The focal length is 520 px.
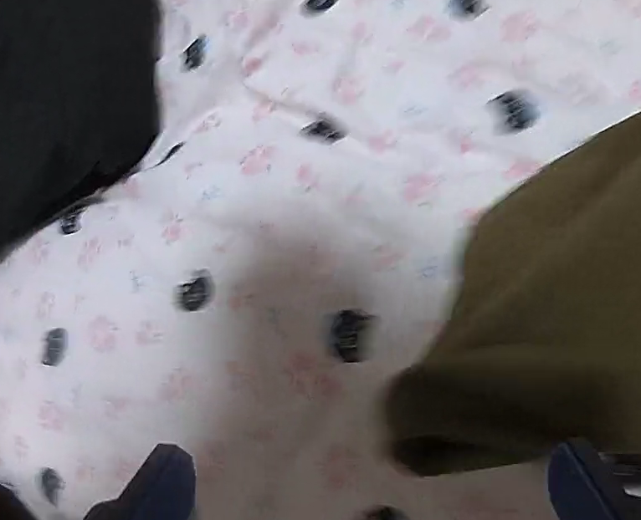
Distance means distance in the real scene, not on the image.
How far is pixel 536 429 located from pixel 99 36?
46.5 centimetres

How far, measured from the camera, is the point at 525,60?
31.0 cm

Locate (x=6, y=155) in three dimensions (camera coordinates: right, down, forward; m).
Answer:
(-0.285, -0.098, 0.395)

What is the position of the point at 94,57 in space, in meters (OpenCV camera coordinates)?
(-0.206, -0.185, 0.408)

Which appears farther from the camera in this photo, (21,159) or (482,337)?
(21,159)

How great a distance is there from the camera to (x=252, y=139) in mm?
364

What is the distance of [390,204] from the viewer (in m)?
0.31

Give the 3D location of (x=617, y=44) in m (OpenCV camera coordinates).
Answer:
(0.195, -0.152, 0.284)

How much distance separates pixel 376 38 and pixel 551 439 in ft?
0.99

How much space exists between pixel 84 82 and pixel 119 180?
9.8cm

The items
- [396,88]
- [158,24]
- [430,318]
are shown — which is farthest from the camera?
[158,24]

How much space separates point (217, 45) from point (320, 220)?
0.669 feet

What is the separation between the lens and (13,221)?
0.42 metres

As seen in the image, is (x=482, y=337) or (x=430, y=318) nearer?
(x=482, y=337)

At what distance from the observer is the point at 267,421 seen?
0.942ft

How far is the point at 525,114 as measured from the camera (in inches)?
11.74

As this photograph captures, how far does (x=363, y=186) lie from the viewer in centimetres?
32.0

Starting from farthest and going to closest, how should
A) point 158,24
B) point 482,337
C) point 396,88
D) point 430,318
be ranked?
1. point 158,24
2. point 396,88
3. point 430,318
4. point 482,337

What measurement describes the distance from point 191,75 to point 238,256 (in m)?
0.18

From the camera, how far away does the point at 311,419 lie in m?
0.28

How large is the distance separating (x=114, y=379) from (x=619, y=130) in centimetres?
36.8

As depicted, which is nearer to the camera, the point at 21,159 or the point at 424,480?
the point at 424,480

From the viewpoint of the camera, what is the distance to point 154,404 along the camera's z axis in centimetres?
32.3
